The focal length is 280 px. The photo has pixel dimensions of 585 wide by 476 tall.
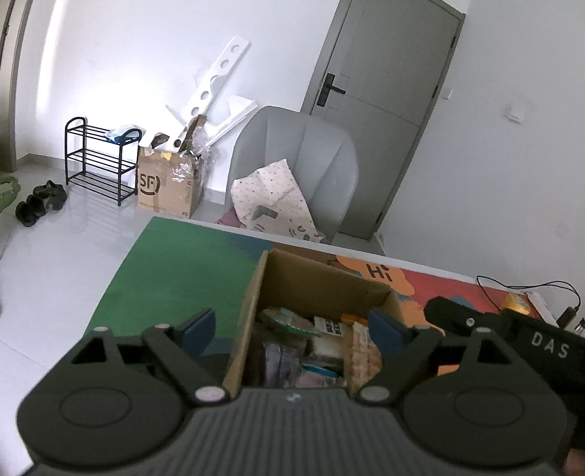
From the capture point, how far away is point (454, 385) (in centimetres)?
5.5

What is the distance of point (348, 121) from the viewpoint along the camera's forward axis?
1.781 meters

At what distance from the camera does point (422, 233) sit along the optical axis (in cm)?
163.7

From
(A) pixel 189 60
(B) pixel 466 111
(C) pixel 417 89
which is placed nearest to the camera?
(B) pixel 466 111

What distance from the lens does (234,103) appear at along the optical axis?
1.603m

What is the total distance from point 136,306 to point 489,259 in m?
1.331

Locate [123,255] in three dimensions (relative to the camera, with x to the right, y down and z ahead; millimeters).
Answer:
(-918, 89, 1329)

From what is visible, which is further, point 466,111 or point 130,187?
point 130,187

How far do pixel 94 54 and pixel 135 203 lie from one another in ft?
3.994

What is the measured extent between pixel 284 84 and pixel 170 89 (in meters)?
0.757

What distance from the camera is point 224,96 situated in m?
1.630

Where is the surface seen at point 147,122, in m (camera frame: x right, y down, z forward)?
(-1.007, -0.806, 1.652)

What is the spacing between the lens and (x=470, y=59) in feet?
4.223

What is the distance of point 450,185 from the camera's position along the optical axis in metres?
1.443

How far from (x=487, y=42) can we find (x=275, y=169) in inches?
63.41

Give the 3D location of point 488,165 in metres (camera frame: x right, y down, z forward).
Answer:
(0.997, -0.377, 1.150)

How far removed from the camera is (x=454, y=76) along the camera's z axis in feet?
4.822

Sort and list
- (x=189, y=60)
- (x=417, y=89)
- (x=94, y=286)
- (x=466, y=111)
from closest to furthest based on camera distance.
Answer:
1. (x=94, y=286)
2. (x=466, y=111)
3. (x=189, y=60)
4. (x=417, y=89)

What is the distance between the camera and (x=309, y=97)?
1676 mm

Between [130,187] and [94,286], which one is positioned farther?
[130,187]

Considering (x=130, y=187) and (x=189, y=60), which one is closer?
(x=189, y=60)

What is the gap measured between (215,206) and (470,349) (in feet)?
6.530

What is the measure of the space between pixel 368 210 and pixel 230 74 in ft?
4.673
